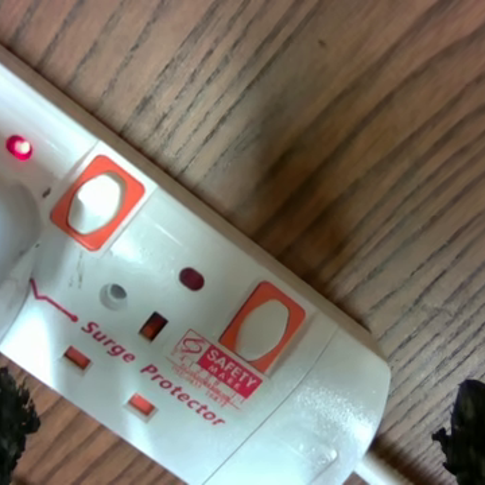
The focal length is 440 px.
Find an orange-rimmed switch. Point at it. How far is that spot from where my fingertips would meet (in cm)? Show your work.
Where the fingertips would meet: at (241, 401), depth ≈ 9.5 cm
Orange-rimmed switch: at (266, 324), depth ≈ 11.8 cm
Forward = object depth − fingertip depth = 11.8 − 9.5 = 2.3 cm
Right of the fingertips ≈ 0.6 cm
Down from the fingertips ≈ -1.2 cm
Total distance = √(forward² + right² + down²) = √(2.3² + 0.6² + (-1.2)²) = 2.7 cm
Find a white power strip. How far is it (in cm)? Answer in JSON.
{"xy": [170, 329], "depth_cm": 11.8}
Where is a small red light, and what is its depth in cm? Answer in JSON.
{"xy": [20, 148], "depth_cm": 11.0}
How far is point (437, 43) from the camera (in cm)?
12.0
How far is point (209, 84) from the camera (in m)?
0.126
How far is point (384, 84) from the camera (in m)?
0.123
